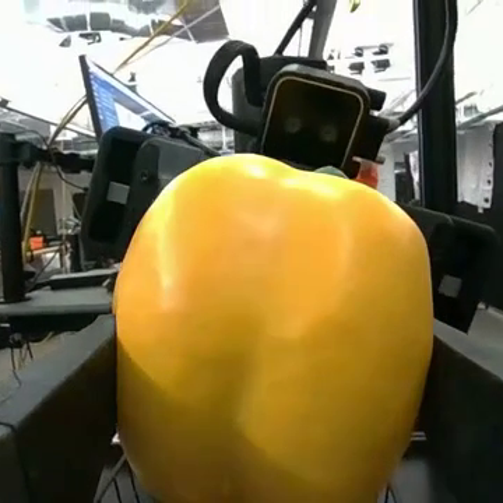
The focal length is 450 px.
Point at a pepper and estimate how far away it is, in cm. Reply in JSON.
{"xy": [273, 331], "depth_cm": 7.8}
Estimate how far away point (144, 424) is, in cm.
8.5
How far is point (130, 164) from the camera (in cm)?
20.8
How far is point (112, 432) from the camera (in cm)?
9.3
